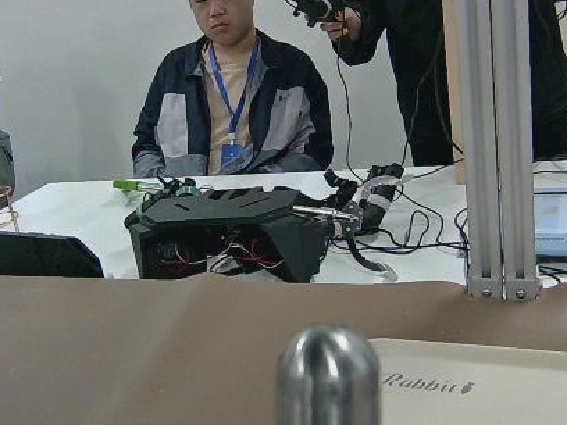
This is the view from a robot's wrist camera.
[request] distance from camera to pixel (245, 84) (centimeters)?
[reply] 180cm
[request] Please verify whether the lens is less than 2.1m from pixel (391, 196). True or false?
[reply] True
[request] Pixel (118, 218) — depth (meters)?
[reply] 1.38m
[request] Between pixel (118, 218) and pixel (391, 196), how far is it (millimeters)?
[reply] 612mm
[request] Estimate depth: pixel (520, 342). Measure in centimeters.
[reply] 60cm
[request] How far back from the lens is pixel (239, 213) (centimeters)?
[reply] 96cm
